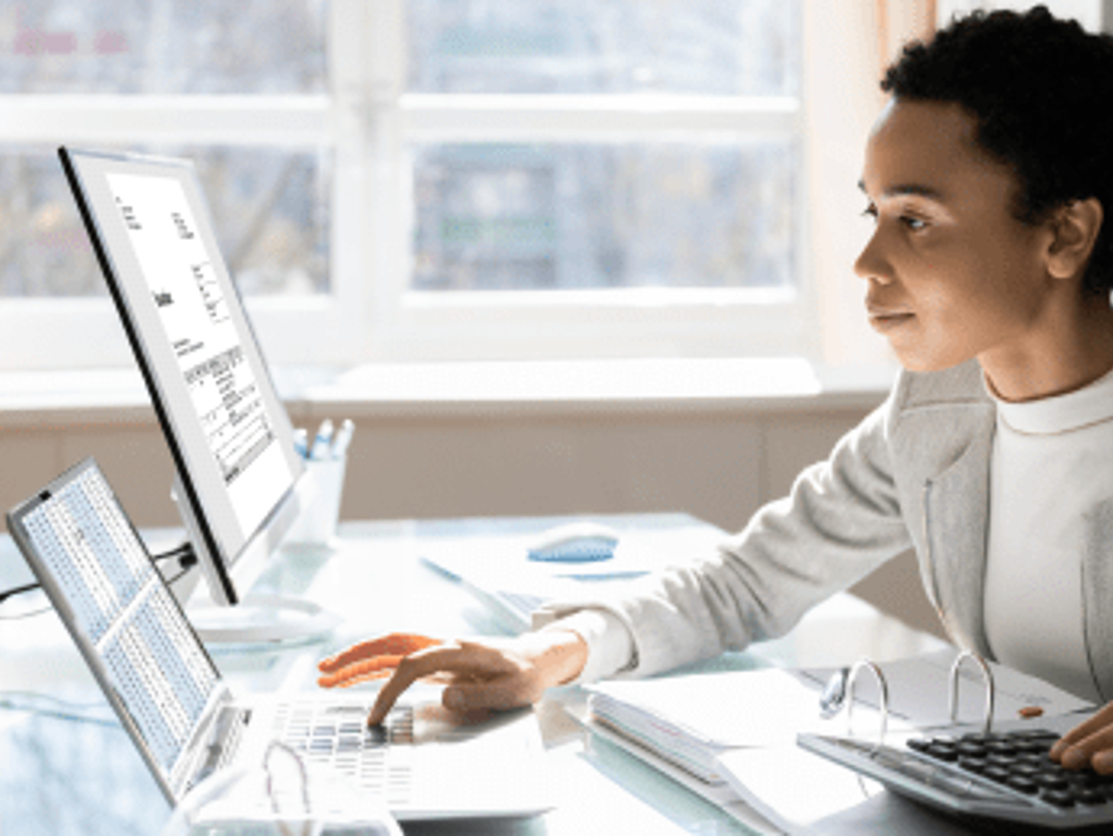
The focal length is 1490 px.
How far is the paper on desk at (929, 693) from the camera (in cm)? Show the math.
Endpoints: (800, 671), (1092, 706)
Actual size: about 18.8 cm
Apparent size = sqrt((1092 - 800)^2 + (706 - 671)^2) = 294 px
Distance from the camera = focal length * actual size / apparent size = 1490 * 18.8 / 294 = 95.3 cm
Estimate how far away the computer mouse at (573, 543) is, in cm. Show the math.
Endpoints: (531, 544), (619, 544)
Actual size: about 9.4 cm
Apparent size = 619 - 531 = 88 px
Distance from the camera = focal length * actual size / apparent size = 1490 * 9.4 / 88 = 159.2 cm
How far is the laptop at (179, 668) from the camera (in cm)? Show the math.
Endpoints: (12, 509), (543, 813)
Actual size: about 34.8 cm
Apparent size = sqrt((543 - 12)^2 + (813 - 509)^2) = 612 px
Distance from the camera = focal length * actual size / apparent size = 1490 * 34.8 / 612 = 84.7 cm
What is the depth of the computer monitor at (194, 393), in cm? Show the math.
Endpoints: (132, 153), (272, 641)
Actual size: about 38.4 cm
Apparent size = sqrt((272 - 132)^2 + (641 - 153)^2) = 508 px
Distance from the camera = focal length * actual size / apparent size = 1490 * 38.4 / 508 = 112.6 cm
